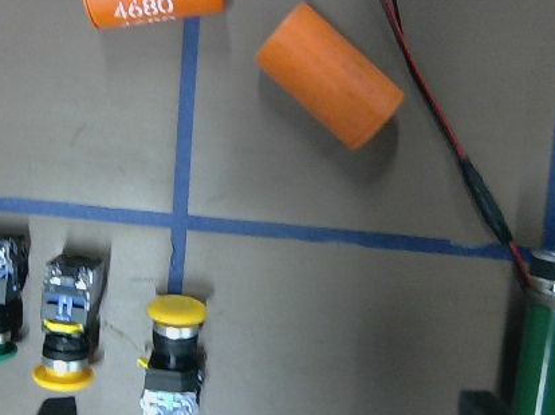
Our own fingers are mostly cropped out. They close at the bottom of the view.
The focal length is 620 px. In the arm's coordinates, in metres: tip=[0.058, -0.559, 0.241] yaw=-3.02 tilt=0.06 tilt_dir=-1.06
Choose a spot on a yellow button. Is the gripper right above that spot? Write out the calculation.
Yellow button: at (178, 311)
Going straight down, the gripper lands at: (245, 253)
Gap right in the picture ≈ -0.042 m
Gap up in the picture ≈ -0.031 m
Picture right, in the arm's axes = (cos(yaw), sin(yaw)) = (cos(-3.02), sin(-3.02)) = (-0.993, -0.121)
Picture up, in the arm's axes = (-sin(yaw), cos(yaw)) = (0.121, -0.993)
Move = gap right × picture right + gap up × picture up = -0.042 × (-0.993, -0.121) + (-0.031) × (0.121, -0.993) = (0.038, 0.036) m
Target = tip + move = (0.058, -0.559) + (0.038, 0.036) = (0.096, -0.523) m
Distance to move = √(0.038² + 0.036²) = 0.052 m
Lined up (within 0.02 m)? 0.052 ≥ 0.02, so no
